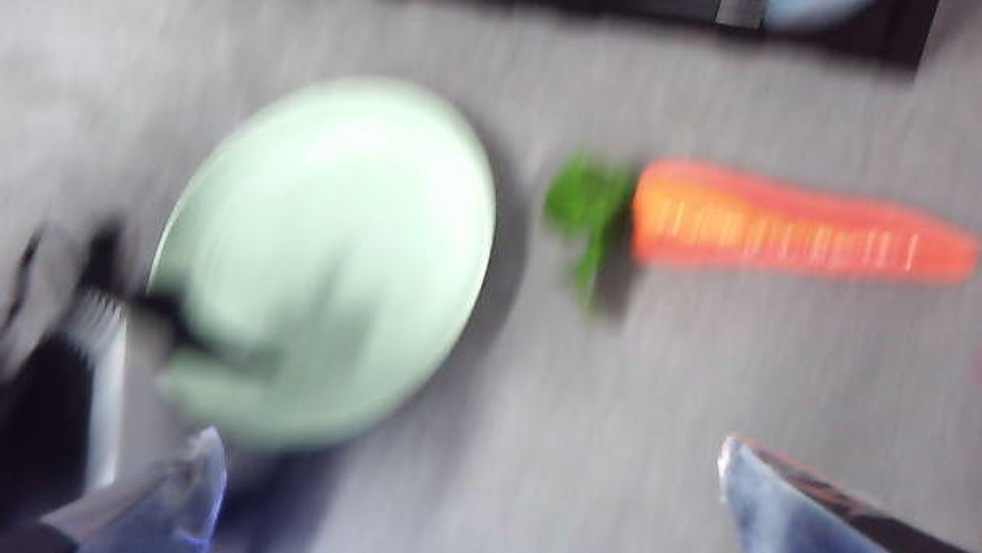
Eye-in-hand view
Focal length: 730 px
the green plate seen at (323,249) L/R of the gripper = left
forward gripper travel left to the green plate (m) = 0.286
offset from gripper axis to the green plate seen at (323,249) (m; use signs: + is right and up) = [-0.087, -0.042]
